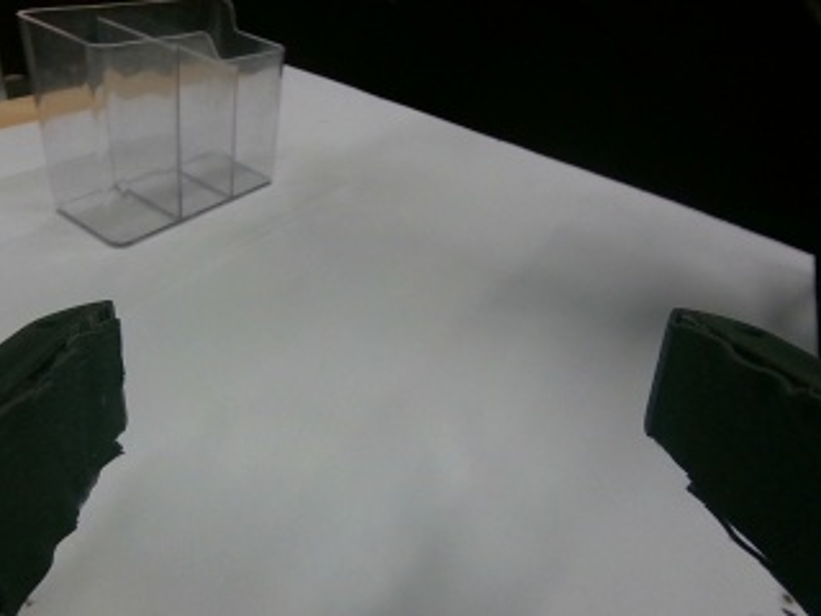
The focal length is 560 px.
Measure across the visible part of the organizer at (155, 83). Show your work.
Real size: about 13.1 cm
Edge pixels: (42, 133), (277, 91)
Apparent size = sqrt((277 - 42)^2 + (133 - 91)^2) = 239 px
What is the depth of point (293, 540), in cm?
18.1
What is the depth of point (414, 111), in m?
0.53
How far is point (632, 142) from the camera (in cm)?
48.0
